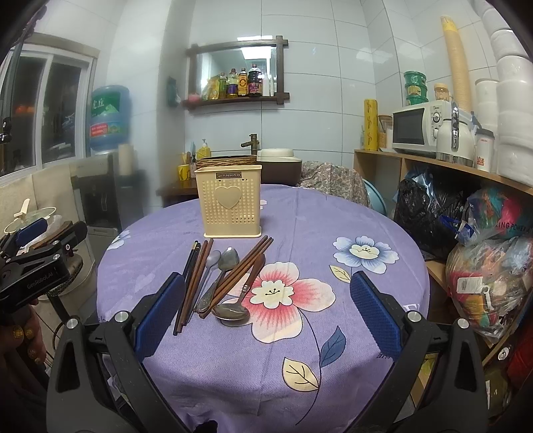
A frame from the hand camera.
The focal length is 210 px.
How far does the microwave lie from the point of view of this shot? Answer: Seen from the camera, the microwave lies at a depth of 74.0 centimetres.
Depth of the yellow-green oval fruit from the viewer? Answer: The camera can't see the yellow-green oval fruit from here.
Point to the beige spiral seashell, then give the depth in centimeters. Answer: I don't see the beige spiral seashell anywhere in the frame.
